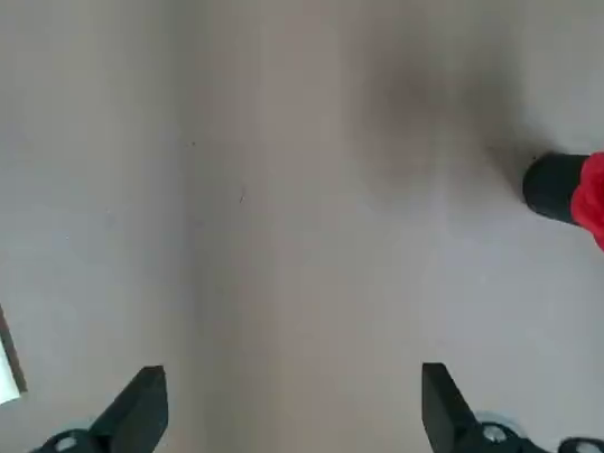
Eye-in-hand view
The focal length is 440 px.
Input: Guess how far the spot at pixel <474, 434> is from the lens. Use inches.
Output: Estimated at 3.8 inches.
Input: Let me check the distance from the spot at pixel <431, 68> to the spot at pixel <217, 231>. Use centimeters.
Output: approx 37.9 centimeters
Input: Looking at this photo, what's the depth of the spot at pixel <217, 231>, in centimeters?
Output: The depth is 63.2 centimeters.
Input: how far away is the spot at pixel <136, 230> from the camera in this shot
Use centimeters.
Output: I'd say 63.1 centimeters.
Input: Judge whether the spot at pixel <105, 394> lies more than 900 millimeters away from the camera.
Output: nope
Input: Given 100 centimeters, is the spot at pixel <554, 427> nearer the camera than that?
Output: yep
